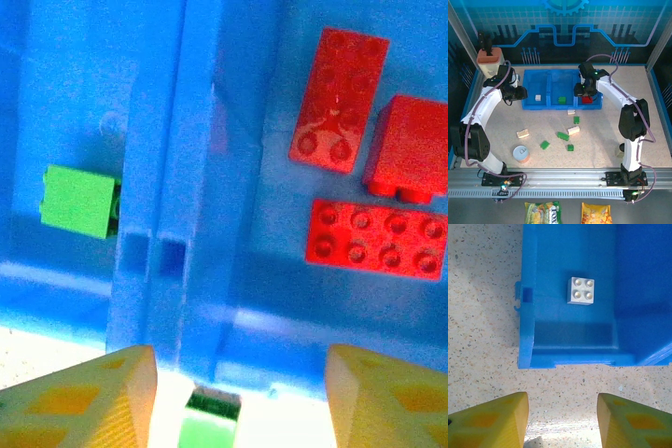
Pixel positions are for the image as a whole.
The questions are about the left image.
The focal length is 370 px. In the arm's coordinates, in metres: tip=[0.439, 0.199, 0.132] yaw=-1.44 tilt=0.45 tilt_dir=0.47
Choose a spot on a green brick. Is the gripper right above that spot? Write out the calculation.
Green brick: at (210, 425)
Spot straight below the gripper: (271, 282)
Gap right in the picture ~ -0.035 m
Gap up in the picture ~ -0.080 m
Picture right, in the arm's axes = (cos(yaw), sin(yaw)) = (cos(-1.44), sin(-1.44)) = (0.130, -0.991)
Picture up, in the arm's axes = (-sin(yaw), cos(yaw)) = (0.991, 0.130)
Move = gap right * picture right + gap up * picture up = -0.035 * (0.130, -0.991) + (-0.080) * (0.991, 0.130) = (-0.084, 0.024) m
Target = tip + move = (0.439, 0.199) + (-0.084, 0.024) = (0.355, 0.223) m
Length of the move = sqrt((-0.084)**2 + 0.024**2) = 0.087 m
Lined up (within 0.02 m)? 0.087 >= 0.02, so no
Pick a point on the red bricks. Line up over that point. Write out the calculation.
Red bricks: at (375, 238)
Spot straight below the gripper: (271, 282)
Gap right in the picture ~ 0.051 m
Gap up in the picture ~ 0.027 m
Picture right, in the arm's axes = (cos(yaw), sin(yaw)) = (cos(-1.44), sin(-1.44)) = (0.130, -0.991)
Picture up, in the arm's axes = (-sin(yaw), cos(yaw)) = (0.991, 0.130)
Move = gap right * picture right + gap up * picture up = 0.051 * (0.130, -0.991) + 0.027 * (0.991, 0.130) = (0.033, -0.047) m
Target = tip + move = (0.439, 0.199) + (0.033, -0.047) = (0.472, 0.152) m
Length of the move = sqrt(0.033**2 + (-0.047)**2) = 0.057 m
Already lined up (within 0.02 m)? 0.057 >= 0.02, so no
